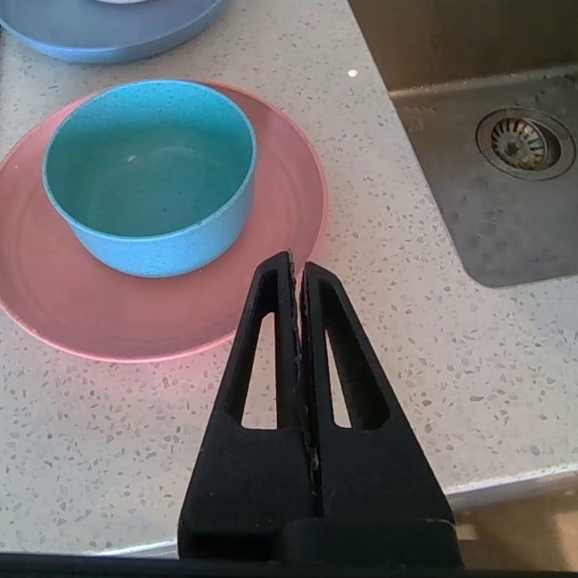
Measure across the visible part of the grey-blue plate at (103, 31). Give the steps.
True span ≈ 14.9 cm
Opposite edges: (9, 31), (201, 31)
Span in the image = 201 - 9 = 192 px
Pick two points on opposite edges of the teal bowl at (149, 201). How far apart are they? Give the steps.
True span ≈ 12.2 cm
Opposite edges: (149, 80), (149, 276)
Span in the image = 276 - 80 = 196 px
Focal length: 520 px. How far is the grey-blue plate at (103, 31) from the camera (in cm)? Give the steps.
Depth = focal length × true span / span in the image = 520 × 14.9 / 192 = 40.4 cm
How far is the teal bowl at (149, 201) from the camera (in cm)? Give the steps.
Depth = focal length × true span / span in the image = 520 × 12.2 / 196 = 32.4 cm
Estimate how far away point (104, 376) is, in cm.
30.0
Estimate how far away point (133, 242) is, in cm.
27.0
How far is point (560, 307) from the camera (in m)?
0.301
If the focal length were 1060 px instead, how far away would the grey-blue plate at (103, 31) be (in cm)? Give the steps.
Depth = focal length × true span / span in the image = 1060 × 14.9 / 192 = 82.3 cm
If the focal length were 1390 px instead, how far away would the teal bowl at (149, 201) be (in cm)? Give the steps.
Depth = focal length × true span / span in the image = 1390 × 12.2 / 196 = 86.5 cm
